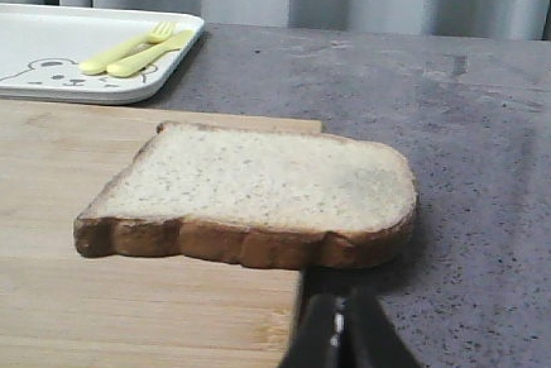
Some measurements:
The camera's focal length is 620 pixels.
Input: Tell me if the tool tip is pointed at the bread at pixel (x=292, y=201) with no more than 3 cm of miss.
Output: no
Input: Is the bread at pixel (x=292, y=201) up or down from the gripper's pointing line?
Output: down
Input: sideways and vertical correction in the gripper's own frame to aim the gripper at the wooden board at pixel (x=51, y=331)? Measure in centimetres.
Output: 10.0 left, 5.5 down
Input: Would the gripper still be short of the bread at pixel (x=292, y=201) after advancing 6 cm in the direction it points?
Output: yes
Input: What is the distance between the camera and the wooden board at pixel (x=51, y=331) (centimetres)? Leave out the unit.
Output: 21.2
